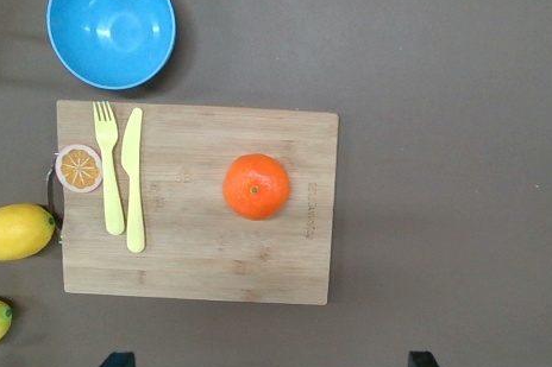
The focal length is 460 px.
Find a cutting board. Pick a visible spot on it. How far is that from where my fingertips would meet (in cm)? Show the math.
Where the fingertips would meet: pixel (273, 362), depth ≈ 16.4 cm
Cutting board: pixel (198, 202), depth ≈ 55.5 cm
Ahead = object depth − fingertip depth = 55.5 − 16.4 = 39.1 cm
Right of the fingertips ≈ -11.5 cm
Down from the fingertips ≈ -4.5 cm
Distance = √(ahead² + right² + down²) = √(39.1² + (-11.5)² + (-4.5)²) = 41.0 cm
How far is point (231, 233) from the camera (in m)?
0.562
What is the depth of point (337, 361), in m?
0.604
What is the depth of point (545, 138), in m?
0.559
